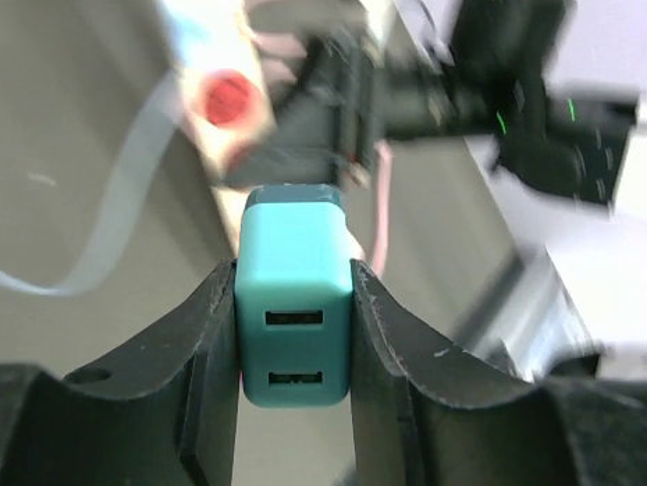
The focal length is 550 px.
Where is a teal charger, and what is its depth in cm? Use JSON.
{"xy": [294, 268], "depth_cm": 11.7}
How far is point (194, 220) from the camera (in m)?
0.41
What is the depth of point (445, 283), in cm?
59.1
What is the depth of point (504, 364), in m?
0.61
